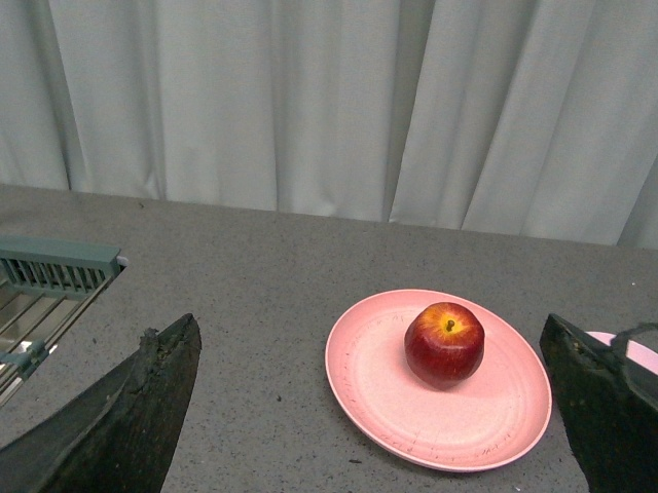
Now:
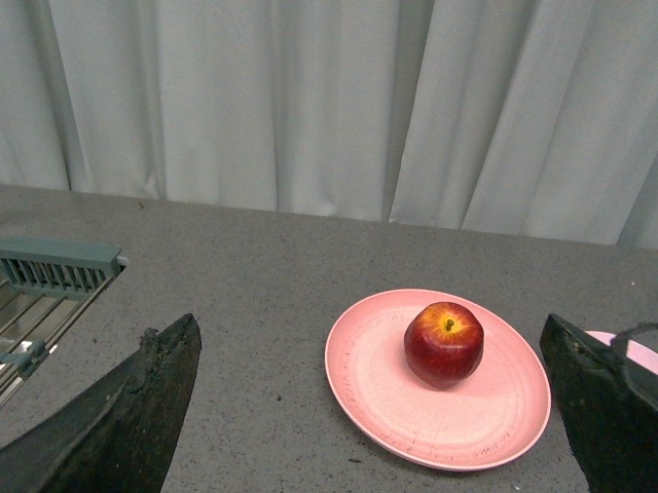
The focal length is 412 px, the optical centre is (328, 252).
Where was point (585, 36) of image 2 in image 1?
[586, 36]
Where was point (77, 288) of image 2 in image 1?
[77, 288]
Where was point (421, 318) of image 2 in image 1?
[421, 319]
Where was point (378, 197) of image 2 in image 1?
[379, 197]
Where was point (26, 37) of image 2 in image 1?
[26, 37]
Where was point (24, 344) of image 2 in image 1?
[23, 344]
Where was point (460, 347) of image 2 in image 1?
[460, 348]
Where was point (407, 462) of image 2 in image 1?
[408, 463]
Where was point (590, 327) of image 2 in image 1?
[591, 327]
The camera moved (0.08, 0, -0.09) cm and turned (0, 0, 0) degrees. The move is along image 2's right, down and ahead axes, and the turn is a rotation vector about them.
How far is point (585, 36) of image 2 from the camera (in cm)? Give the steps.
Match in image 1: (586, 36)
Lens distortion: small
Without the rotation = (586, 36) rotated by (0, 0, 0) degrees = (586, 36)
Shift in x = 586 − 585 = 1 px, too small to triangulate
Depth by eye ≈ 55.1 cm
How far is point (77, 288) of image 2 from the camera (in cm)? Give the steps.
Match in image 1: (77, 288)
Lens distortion: small
Without the rotation = (77, 288) rotated by (0, 0, 0) degrees = (77, 288)
Shift in x = 77 − 77 = 0 px, too small to triangulate
Depth by eye ≈ 63.8 cm
